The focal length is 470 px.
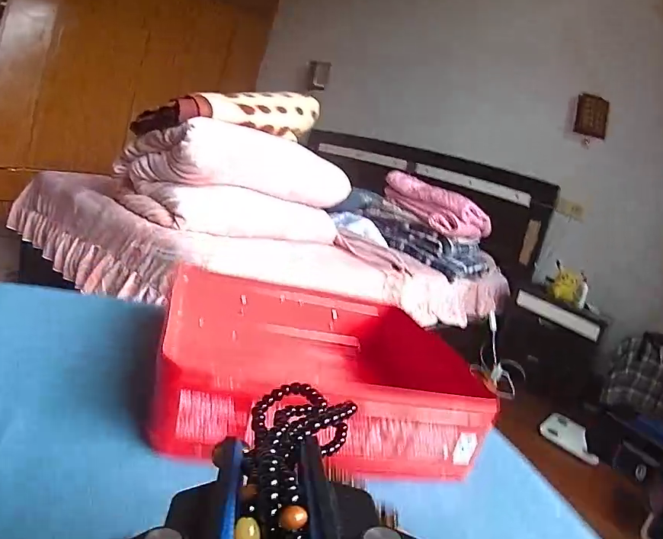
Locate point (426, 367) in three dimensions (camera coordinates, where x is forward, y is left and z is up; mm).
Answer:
(447, -94, -93)

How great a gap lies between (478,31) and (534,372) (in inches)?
85.23

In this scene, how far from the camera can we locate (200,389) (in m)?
0.262

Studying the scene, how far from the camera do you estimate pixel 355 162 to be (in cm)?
332.6

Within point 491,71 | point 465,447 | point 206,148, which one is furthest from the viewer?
point 491,71

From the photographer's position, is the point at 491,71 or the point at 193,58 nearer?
the point at 491,71

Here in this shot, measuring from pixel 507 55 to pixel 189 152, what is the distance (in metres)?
2.361

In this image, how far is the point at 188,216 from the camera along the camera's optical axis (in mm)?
1214

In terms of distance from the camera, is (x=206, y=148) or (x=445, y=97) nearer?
(x=206, y=148)

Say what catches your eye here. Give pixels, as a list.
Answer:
- open red box (326,383)
- black bead necklace (297,421)

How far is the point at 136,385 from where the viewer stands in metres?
0.340

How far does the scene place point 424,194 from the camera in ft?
6.558

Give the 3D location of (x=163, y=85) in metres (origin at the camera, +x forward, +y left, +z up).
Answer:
(3.434, 1.306, 1.533)

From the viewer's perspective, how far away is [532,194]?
251.5 centimetres

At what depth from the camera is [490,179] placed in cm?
267.8

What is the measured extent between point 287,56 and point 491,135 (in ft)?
6.666

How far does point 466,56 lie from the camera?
110.46 inches

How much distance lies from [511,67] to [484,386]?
2.839m
